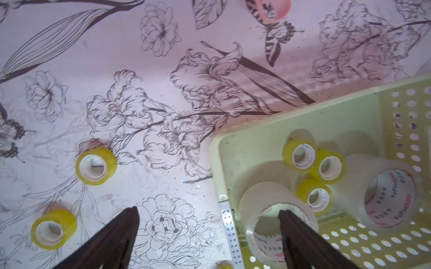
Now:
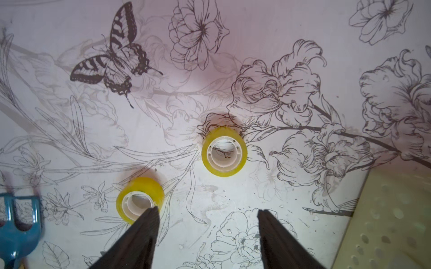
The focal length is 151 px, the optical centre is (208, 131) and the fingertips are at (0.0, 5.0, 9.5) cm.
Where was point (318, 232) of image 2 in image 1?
[206, 196]
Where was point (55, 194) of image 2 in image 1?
out of view
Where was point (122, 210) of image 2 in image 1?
[38, 241]
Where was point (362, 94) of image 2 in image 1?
[178, 87]
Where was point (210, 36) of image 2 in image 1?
[56, 95]
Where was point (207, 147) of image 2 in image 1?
[79, 168]
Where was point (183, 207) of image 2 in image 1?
[94, 220]
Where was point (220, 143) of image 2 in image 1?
[97, 161]
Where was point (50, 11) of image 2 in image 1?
out of view
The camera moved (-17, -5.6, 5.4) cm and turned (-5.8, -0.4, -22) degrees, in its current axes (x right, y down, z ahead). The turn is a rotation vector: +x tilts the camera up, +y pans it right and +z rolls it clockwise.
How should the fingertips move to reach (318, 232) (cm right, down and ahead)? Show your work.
Match in image 1: (206, 196)
Lens distortion: small
Without the rotation = (206, 196) rotated by (5.8, 0.4, 22) degrees = (187, 174)
Disparity in x = 187 - 318 = -131 px
Pixels from centre = 187 - 208 = -21 px
Depth = (focal length * move right - pixels from centre * move ahead) / disparity = (151 * (-17) - (-21) * 5.4) / (-131) = (-2567 - (-113.4)) / (-131) = -2453.6 / (-131) = 18.7 cm
Right of the camera ~ 13.7 cm
Down from the camera ~ 11.7 cm
From the fingertips = (right, down, depth) - fingertips = (13.7, 11.7, 18.7) - (0.0, 5.0, 9.5) = (13.7, 6.7, 9.2) cm
Between the fingers? no
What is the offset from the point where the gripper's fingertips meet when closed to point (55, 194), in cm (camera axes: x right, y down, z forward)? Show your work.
Match in image 1: out of view, so can't triangulate
Depth by eye ~ 17.7 cm
Right of the camera ~ -17.9 cm
Down from the camera ~ 6.9 cm
From the fingertips = (right, down, depth) - fingertips = (-17.9, 6.9, 17.7) - (0.0, 5.0, 9.5) = (-17.9, 1.9, 8.2) cm
Between the fingers? no
